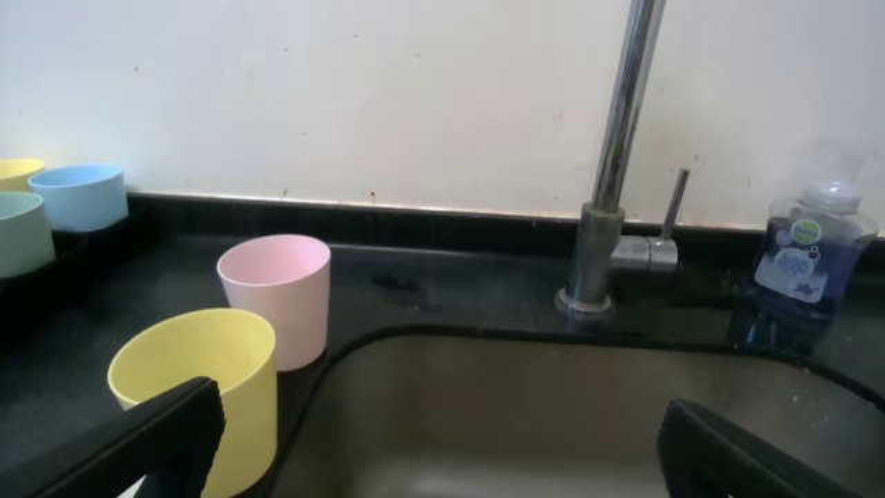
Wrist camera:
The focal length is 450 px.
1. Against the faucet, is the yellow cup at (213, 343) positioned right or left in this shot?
left
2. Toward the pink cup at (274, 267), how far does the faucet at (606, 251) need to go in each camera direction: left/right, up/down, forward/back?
left 27.7 centimeters, down 1.3 centimeters, back 3.9 centimeters
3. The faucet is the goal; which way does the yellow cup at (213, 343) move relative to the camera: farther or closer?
farther
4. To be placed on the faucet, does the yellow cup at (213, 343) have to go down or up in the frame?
up
